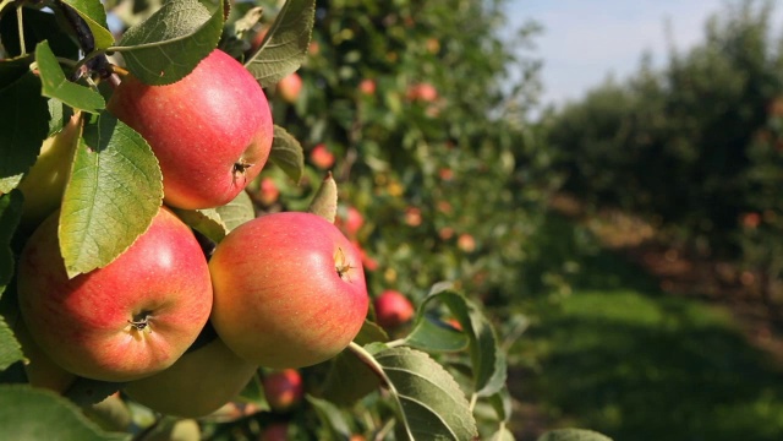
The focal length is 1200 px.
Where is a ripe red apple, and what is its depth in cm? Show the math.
Pixel: (116, 301)
Endpoints: (21, 311), (209, 292)
Size in the image = √((209 − 21)² + (311 − 292)²) = 189 px
Physical size ≈ 7.4 cm
Depth = focal length × physical size / size in the image = 1200 × 7.4 / 189 = 47.0 cm
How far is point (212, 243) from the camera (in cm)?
52.8
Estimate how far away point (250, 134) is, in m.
0.503
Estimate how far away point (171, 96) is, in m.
0.477
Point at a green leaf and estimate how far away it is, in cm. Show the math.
Pixel: (108, 195)
Endpoints: (85, 272), (126, 125)
Size in the image = √((126 − 85)² + (272 − 125)²) = 153 px
Physical size ≈ 5.7 cm
Depth = focal length × physical size / size in the image = 1200 × 5.7 / 153 = 44.7 cm
